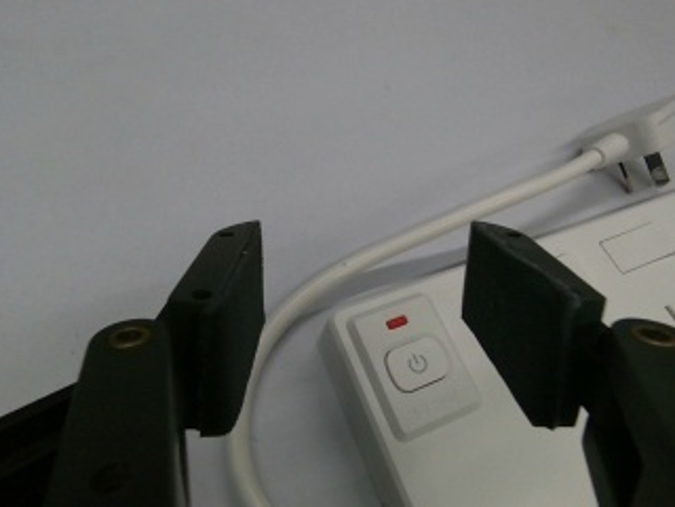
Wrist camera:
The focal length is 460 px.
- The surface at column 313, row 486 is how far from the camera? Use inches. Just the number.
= 5.6
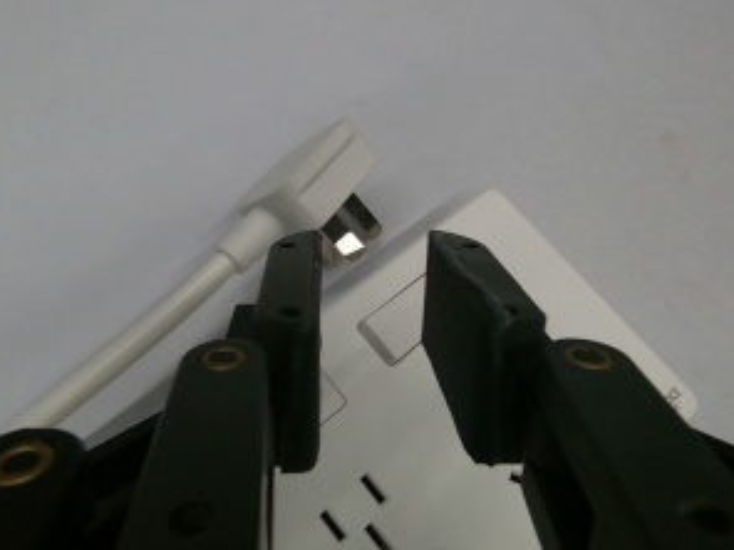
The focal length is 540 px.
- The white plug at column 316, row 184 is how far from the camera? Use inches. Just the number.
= 5.7
